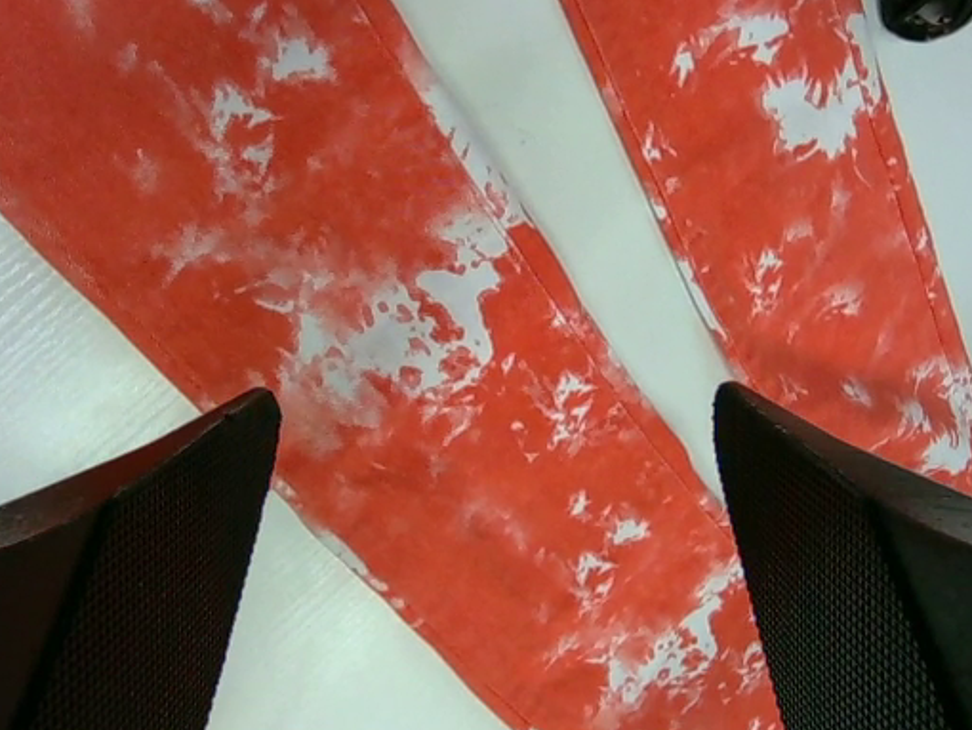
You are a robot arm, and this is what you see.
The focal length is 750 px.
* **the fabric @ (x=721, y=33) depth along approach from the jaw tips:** 0.230 m
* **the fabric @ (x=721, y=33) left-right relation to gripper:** right
